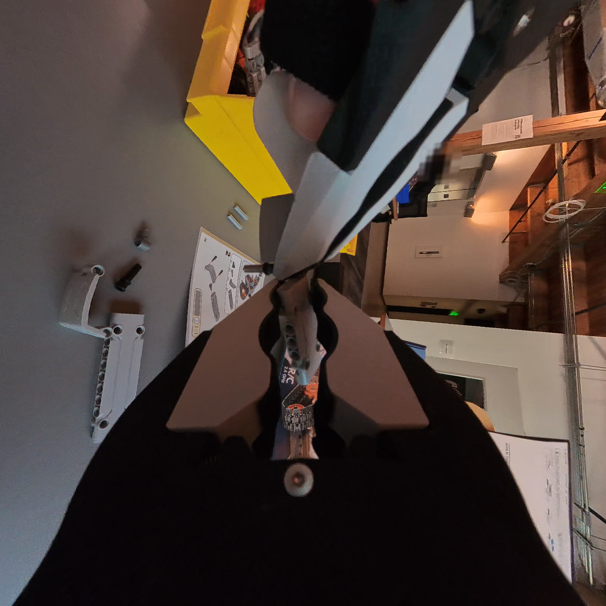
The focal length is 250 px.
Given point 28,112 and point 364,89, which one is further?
point 28,112

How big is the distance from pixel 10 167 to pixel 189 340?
15.4cm

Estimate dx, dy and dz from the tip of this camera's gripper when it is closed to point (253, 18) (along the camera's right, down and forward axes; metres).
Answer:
(-0.044, -0.249, 0.082)

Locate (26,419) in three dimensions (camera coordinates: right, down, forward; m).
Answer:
(-0.157, 0.066, 0.144)

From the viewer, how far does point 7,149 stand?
0.13 meters

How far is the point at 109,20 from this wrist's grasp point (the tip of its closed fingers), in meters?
0.22

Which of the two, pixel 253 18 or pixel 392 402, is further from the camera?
pixel 253 18

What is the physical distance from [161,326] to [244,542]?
210mm

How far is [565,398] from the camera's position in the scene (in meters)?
3.46

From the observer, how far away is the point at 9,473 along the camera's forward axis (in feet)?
0.46

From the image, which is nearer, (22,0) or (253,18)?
(22,0)

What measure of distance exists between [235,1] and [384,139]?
0.25m

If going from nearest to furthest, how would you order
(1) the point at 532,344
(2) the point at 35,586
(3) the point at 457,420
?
(2) the point at 35,586 < (3) the point at 457,420 < (1) the point at 532,344

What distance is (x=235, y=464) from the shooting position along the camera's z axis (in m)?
0.05

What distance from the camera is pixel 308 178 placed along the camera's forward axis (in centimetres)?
8.3

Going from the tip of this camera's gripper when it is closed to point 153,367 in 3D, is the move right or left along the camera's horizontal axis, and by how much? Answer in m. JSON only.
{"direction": "left", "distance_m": 0.124}

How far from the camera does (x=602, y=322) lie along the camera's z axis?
3708 millimetres

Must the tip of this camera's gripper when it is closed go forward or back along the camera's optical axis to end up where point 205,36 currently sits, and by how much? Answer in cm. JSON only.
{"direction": "forward", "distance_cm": 5.1}

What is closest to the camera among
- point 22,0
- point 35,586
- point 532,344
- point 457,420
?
point 35,586

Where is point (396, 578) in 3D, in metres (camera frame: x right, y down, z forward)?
(0.014, 0.042, 0.039)

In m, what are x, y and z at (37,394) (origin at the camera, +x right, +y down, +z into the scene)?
(-0.154, 0.053, 0.148)

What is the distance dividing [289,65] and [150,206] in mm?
178

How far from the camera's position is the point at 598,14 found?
2.96 metres

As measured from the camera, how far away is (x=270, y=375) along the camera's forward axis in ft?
0.25

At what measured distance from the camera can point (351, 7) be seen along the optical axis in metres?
0.06

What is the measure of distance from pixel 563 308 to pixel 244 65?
5.01 m

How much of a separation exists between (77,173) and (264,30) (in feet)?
0.52
